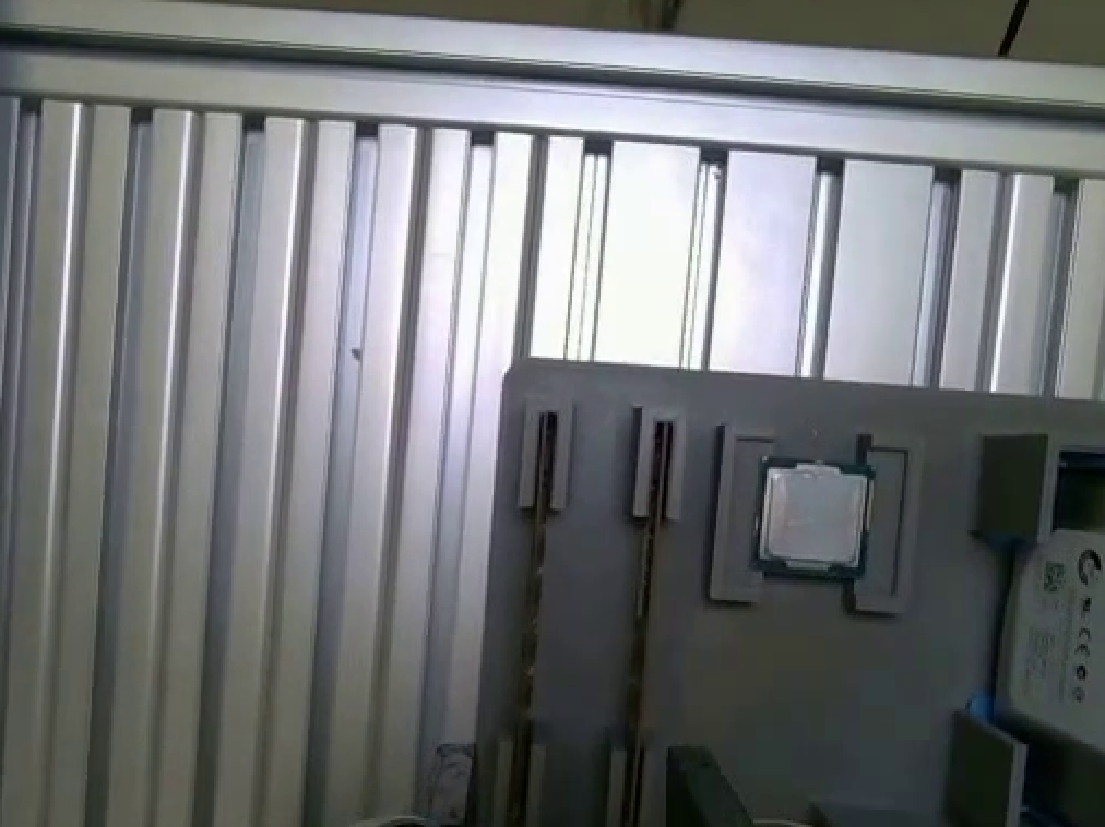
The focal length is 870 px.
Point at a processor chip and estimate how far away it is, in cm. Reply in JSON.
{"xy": [813, 518], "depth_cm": 27.5}
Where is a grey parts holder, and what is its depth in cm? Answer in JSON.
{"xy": [824, 686], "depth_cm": 28.8}
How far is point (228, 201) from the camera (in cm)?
29.7
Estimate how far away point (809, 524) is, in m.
0.28
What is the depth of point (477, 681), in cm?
30.0
